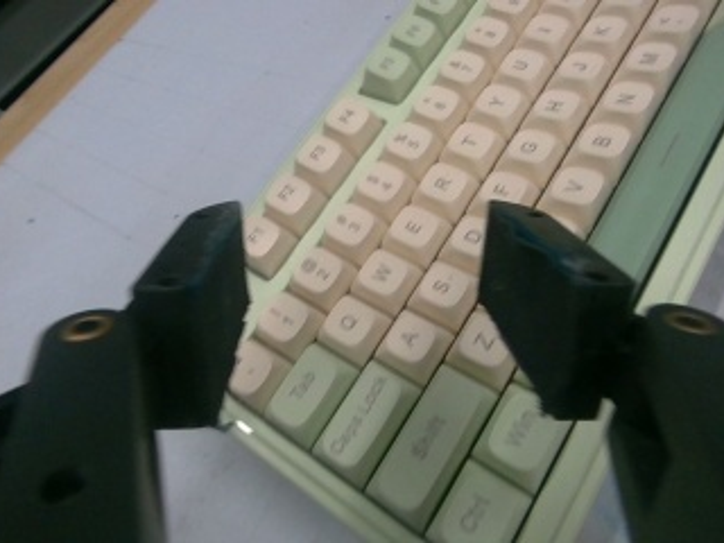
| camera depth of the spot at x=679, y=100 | 6 in |
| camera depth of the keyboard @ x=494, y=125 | 7 in |
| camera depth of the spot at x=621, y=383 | 3 in |
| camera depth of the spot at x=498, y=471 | 5 in |
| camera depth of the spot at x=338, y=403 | 6 in |
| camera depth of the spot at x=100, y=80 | 13 in |
